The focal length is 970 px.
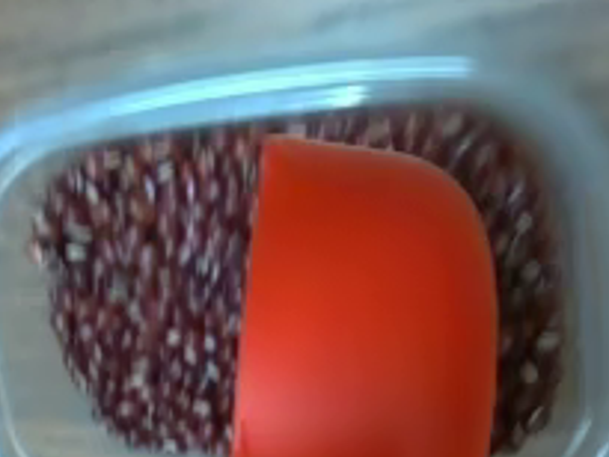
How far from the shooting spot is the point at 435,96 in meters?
0.24

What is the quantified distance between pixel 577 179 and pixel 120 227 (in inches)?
4.48

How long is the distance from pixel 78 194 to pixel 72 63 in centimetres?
5.9

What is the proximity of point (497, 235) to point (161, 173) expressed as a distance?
0.281 ft

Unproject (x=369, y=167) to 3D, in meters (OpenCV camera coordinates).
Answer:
(0.008, -0.007, 0.117)

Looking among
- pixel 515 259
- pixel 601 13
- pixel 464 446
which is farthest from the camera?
pixel 601 13

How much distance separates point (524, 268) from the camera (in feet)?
0.79

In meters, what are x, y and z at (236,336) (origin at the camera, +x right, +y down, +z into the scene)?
(-0.018, 0.029, 0.255)

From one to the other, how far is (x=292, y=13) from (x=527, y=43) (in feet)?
0.21

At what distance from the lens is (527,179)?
0.24m

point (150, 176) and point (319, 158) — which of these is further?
point (150, 176)

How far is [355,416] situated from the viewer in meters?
0.10

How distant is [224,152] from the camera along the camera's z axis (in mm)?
248

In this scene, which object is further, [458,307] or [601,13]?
[601,13]

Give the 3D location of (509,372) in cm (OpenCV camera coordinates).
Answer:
(5.1, 3.6, 24.2)

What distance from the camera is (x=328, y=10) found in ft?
0.92

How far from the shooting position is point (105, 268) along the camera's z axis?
0.26 m

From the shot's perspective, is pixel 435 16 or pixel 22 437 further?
pixel 435 16

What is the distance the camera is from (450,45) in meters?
0.28

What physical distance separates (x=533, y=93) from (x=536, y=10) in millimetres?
22

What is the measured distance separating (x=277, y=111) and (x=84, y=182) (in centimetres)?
5.3

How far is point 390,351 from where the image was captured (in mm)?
103

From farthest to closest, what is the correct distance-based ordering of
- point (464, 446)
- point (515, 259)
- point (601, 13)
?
point (601, 13) → point (515, 259) → point (464, 446)
